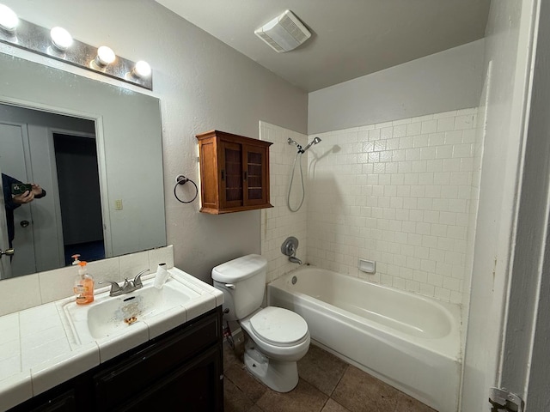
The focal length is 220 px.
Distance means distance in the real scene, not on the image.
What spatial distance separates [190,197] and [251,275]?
69cm

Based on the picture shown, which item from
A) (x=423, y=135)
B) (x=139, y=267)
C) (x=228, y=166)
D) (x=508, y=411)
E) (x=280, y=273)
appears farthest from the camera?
(x=280, y=273)

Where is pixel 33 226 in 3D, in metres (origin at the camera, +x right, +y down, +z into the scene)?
(-1.11, 0.09, 1.03)

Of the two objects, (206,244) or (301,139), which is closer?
(206,244)

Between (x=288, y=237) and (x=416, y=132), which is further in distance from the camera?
(x=288, y=237)

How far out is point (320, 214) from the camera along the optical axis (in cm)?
255

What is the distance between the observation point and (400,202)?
2047 millimetres

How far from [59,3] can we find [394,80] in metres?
2.31

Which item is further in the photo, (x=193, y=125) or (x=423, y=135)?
(x=423, y=135)

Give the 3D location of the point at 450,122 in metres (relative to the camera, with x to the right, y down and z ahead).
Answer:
(1.41, -0.67, 1.78)

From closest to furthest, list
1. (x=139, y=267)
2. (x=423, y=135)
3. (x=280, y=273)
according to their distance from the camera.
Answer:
(x=139, y=267) < (x=423, y=135) < (x=280, y=273)

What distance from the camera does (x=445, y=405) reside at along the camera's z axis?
1.32 metres

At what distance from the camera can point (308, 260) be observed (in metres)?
2.70

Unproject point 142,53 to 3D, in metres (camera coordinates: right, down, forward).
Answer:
(-0.78, -0.89, 1.30)

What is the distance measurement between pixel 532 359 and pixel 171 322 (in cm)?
105

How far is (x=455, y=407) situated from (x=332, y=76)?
263cm

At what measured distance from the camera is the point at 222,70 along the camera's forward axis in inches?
66.7

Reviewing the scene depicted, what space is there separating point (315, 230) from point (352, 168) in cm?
81

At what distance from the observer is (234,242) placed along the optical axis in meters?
1.87

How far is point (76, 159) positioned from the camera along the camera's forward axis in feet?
3.67

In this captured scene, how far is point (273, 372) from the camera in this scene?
4.96ft

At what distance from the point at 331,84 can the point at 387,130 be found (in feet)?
2.54

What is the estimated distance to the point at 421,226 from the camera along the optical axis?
1.96 meters
